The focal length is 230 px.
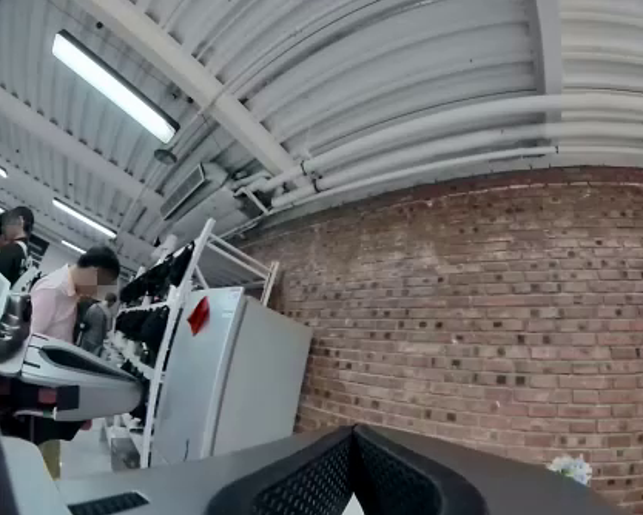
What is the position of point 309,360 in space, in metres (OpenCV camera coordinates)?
(-0.085, 0.590, 1.286)

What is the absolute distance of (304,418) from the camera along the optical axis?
1.109 m

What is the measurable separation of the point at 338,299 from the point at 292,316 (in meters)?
0.368

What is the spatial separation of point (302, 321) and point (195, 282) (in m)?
0.735

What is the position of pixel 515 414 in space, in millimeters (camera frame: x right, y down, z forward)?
(735, 576, 574)

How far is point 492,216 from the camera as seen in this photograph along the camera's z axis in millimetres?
1055

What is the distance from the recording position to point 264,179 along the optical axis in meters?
1.821

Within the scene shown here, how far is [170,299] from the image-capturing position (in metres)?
1.380

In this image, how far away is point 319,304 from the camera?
1.444 metres

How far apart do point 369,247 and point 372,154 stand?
583 millimetres

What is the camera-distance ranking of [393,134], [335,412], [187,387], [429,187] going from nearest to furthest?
[187,387] < [335,412] < [393,134] < [429,187]

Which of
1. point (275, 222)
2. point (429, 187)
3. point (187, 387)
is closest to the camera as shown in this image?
point (187, 387)

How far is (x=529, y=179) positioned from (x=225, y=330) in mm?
1707

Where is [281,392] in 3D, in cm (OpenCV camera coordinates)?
(-21.9, 65.3, 104.3)

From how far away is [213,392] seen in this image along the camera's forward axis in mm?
770

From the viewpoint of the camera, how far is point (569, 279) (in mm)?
682

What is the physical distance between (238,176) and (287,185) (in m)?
0.620

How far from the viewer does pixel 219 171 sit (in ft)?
6.883

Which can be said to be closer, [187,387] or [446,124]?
[187,387]

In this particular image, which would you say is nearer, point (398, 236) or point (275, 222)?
point (398, 236)

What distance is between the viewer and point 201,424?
73.0 centimetres

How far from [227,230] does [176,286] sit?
1296mm

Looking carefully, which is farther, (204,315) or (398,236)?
(398,236)
